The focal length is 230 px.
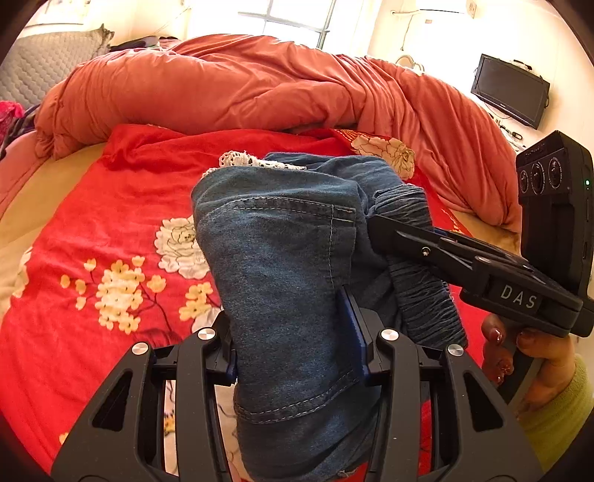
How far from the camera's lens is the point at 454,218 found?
46.5cm

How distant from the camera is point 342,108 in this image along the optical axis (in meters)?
0.47

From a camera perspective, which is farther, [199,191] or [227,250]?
[199,191]

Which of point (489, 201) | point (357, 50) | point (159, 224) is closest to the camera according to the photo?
point (159, 224)

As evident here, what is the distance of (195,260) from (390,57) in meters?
3.43

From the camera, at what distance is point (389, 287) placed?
0.12 metres

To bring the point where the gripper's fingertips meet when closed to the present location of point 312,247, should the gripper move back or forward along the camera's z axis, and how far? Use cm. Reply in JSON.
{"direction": "back", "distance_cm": 2.0}

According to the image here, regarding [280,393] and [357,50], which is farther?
[357,50]

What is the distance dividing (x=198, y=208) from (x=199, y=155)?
343mm

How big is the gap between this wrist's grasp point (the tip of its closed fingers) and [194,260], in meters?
0.16

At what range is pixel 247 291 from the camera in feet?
0.30

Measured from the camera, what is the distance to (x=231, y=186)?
119 millimetres

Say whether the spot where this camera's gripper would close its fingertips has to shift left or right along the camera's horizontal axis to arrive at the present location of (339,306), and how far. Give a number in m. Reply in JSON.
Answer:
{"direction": "right", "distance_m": 0.021}

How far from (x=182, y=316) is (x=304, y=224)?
0.16 metres

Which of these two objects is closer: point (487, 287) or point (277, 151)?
point (487, 287)

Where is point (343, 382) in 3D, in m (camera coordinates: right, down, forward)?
(0.022, 0.069, 0.092)

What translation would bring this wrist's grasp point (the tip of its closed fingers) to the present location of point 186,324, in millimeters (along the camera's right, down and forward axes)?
(-102, 47, 53)

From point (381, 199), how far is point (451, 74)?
287.4 centimetres

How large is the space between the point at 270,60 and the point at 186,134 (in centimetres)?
30.9

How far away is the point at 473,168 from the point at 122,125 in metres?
0.87

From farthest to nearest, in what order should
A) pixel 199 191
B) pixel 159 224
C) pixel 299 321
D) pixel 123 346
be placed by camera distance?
pixel 159 224, pixel 123 346, pixel 199 191, pixel 299 321

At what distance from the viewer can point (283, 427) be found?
73mm

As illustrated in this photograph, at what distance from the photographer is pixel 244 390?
79 mm

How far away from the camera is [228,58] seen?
44.4 cm

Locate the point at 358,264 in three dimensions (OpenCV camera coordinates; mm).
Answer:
(33, 15, 121)

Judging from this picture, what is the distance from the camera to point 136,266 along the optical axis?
0.704 ft

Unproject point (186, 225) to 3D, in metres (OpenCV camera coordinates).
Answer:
(-0.145, -0.014, 0.279)
